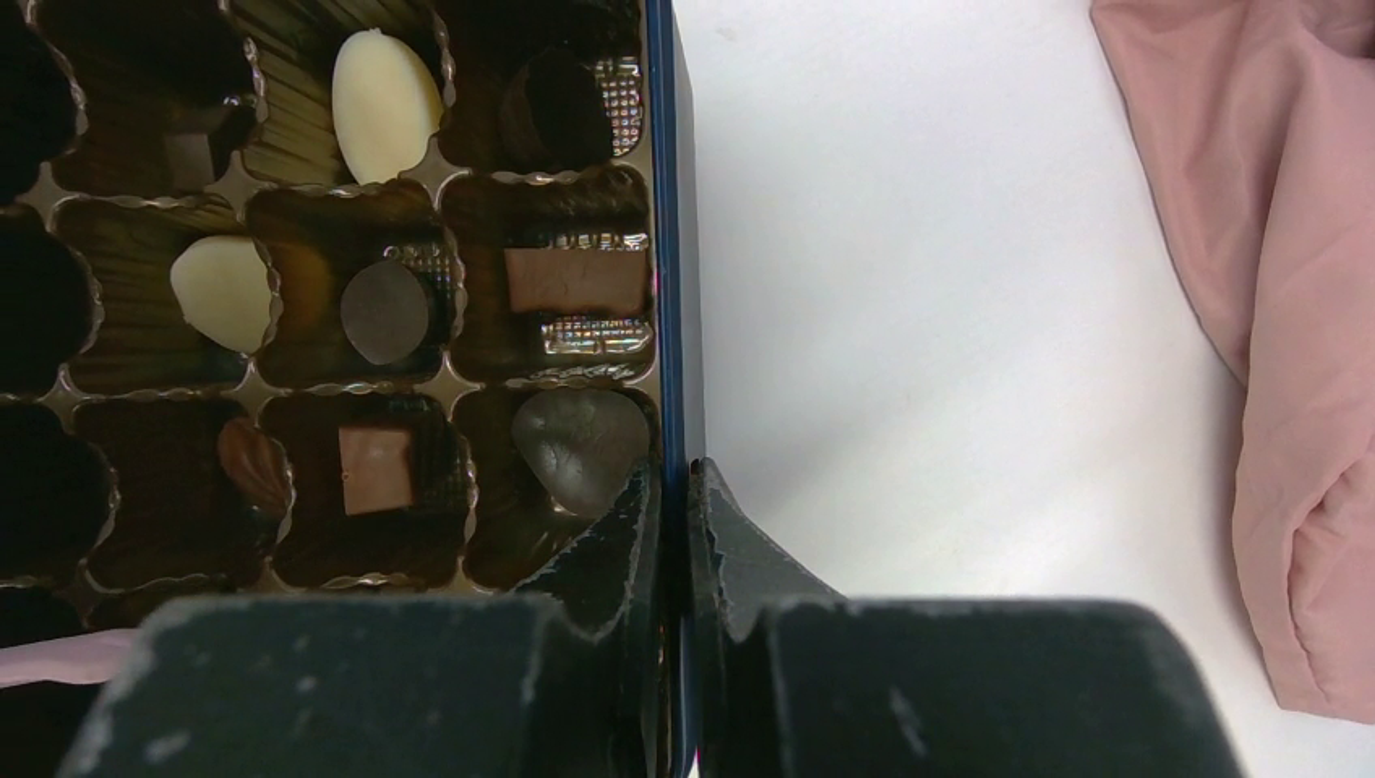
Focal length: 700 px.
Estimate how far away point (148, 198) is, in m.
0.166
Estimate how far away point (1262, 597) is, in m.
0.268
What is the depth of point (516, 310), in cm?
17.5
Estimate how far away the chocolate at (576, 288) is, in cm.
16.9
